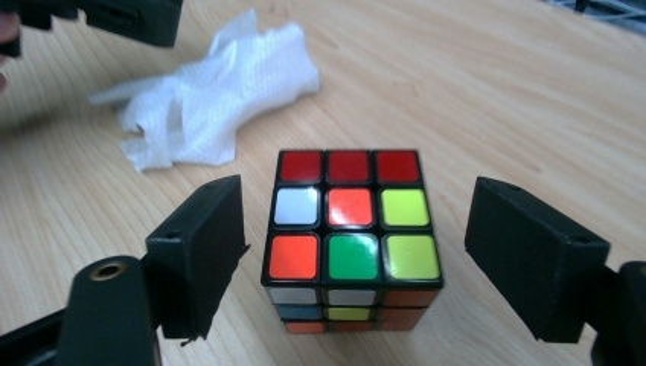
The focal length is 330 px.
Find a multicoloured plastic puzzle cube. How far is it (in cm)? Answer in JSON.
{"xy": [351, 279], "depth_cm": 8.5}
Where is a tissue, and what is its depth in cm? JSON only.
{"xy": [189, 105], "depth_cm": 20.2}
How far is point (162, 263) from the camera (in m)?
0.066
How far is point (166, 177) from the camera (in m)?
0.200
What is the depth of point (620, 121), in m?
0.213
